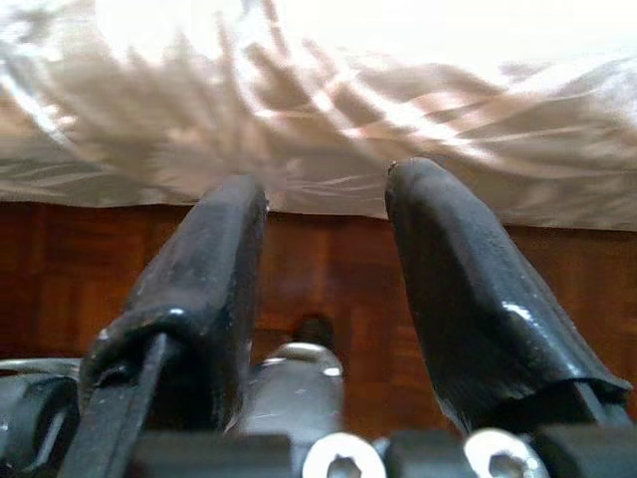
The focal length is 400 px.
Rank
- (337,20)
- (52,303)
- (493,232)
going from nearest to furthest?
(493,232), (337,20), (52,303)

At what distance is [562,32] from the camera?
0.279 meters

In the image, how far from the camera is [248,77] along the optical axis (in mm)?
292

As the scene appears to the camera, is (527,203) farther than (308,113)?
Yes

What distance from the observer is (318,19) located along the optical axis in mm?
281

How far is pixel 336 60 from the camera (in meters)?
0.285

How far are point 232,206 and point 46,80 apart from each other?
0.307 meters

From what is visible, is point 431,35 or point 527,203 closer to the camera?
point 431,35

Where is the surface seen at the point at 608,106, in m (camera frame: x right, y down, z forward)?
(0.222, -0.098, 0.292)

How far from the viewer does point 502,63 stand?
28.3 centimetres

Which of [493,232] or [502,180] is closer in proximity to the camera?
[493,232]

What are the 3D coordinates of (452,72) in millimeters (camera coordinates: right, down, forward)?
(101, -120, 286)

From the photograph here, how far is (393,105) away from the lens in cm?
29.7

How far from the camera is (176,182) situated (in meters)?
0.397

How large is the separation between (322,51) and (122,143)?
181 millimetres

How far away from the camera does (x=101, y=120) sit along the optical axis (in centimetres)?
31.1

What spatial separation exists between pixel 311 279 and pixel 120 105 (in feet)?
1.558

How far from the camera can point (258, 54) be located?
0.286 m

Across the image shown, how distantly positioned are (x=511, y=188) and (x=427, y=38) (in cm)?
17.6

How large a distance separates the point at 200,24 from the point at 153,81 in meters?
0.054

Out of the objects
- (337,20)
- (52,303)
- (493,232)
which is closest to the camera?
(493,232)

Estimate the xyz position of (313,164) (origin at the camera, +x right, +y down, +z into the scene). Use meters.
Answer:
(-0.001, -0.062, 0.346)

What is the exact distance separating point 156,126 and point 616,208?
1.576 ft
